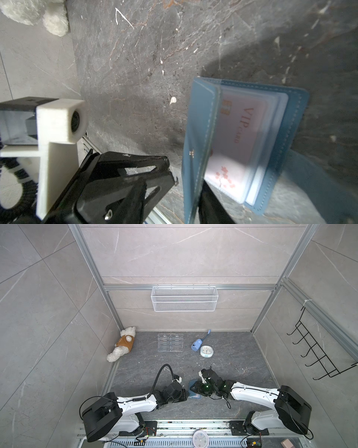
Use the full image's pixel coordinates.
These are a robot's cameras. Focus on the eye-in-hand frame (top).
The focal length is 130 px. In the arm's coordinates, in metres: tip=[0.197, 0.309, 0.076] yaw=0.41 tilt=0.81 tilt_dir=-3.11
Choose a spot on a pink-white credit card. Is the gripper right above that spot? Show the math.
Pink-white credit card: at (242, 135)
Where the gripper would land: (210, 152)
Gap right in the image ≈ 0.032 m
Gap up in the image ≈ 0.029 m
Image right, in the arm's axes = (cos(yaw), sin(yaw)) = (cos(0.41), sin(0.41)) = (0.917, 0.399)
Image up, in the arm's axes = (-sin(yaw), cos(yaw)) = (-0.399, 0.917)
Move = gap right × image right + gap up × image up = 0.032 × (0.917, 0.399) + 0.029 × (-0.399, 0.917) = (0.018, 0.039) m
Goal = tip + move = (0.197, 0.309) + (0.018, 0.039) = (0.215, 0.348) m
Distance to move = √(0.018² + 0.039²) = 0.043 m
Lined up (within 0.02 m)? 0.043 ≥ 0.02, so no
